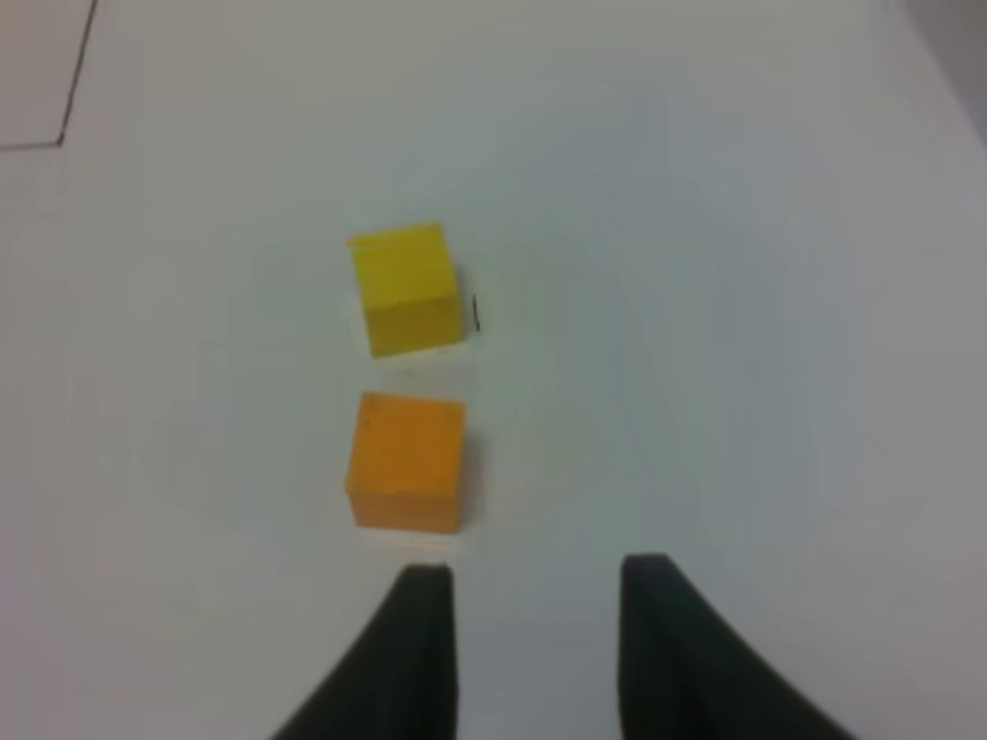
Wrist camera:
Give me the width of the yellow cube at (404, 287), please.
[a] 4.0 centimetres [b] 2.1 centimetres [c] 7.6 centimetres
a
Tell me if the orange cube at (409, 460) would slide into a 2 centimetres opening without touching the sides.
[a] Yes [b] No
b
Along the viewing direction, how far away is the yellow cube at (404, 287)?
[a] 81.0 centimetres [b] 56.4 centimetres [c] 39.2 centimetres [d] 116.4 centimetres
c
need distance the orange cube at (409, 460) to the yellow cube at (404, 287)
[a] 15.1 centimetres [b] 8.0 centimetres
b
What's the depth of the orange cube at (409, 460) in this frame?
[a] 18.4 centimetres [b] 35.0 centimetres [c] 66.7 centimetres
b
